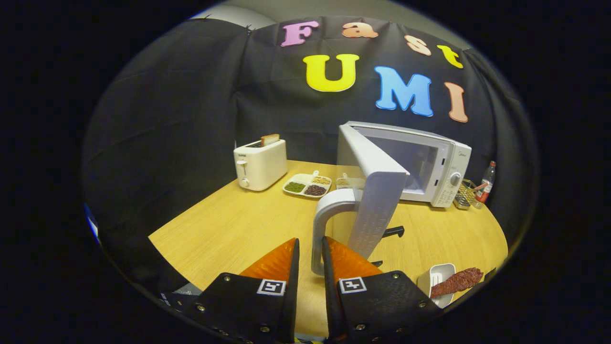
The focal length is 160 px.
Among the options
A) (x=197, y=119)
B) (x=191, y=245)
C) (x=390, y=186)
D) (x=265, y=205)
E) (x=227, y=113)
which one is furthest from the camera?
(x=227, y=113)

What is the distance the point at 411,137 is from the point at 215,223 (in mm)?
579

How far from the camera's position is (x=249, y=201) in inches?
18.09

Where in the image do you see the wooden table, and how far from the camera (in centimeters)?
(229, 229), 33.9 centimeters

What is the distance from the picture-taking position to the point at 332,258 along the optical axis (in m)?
0.101

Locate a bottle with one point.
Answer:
(486,184)

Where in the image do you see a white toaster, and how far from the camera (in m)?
[260, 165], 0.474 m

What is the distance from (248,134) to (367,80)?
779 mm

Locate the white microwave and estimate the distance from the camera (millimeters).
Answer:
(429, 167), 374 millimeters

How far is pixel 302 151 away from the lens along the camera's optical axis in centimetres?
86.1

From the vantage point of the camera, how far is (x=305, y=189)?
52.0 cm

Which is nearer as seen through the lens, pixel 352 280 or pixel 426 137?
pixel 352 280

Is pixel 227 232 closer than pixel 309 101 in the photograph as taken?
Yes

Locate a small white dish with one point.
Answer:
(436, 276)

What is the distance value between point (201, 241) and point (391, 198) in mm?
406

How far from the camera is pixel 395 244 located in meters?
0.280

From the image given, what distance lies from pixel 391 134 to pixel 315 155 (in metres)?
0.540

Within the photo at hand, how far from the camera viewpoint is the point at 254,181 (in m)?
0.491

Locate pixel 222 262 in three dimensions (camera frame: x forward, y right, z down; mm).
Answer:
(241, -180, 199)

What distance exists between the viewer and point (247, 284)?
6.2cm

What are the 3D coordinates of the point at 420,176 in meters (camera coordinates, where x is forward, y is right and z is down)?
(0.441, 0.379, -0.009)

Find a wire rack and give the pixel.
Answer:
(465, 193)

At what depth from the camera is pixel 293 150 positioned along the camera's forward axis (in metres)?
0.870
